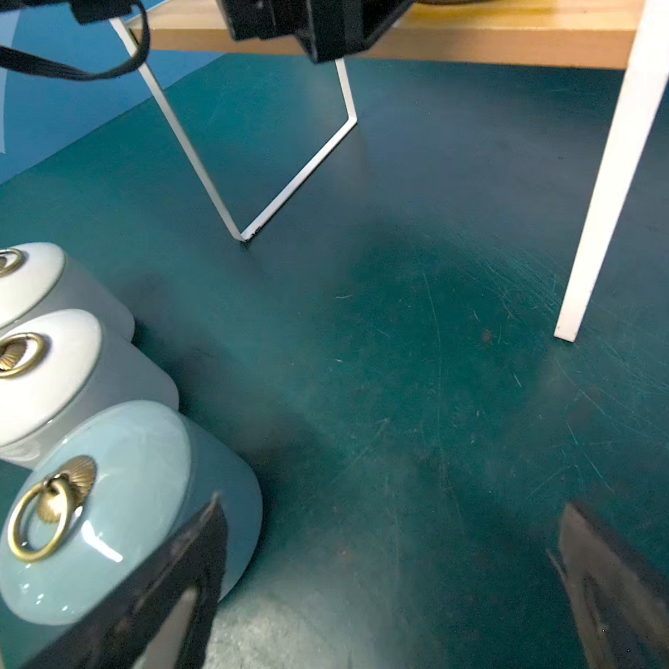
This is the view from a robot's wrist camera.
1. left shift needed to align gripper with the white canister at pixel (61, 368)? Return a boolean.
true
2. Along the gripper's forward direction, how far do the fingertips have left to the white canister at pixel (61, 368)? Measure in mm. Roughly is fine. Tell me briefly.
The white canister at pixel (61, 368): 93 millimetres.
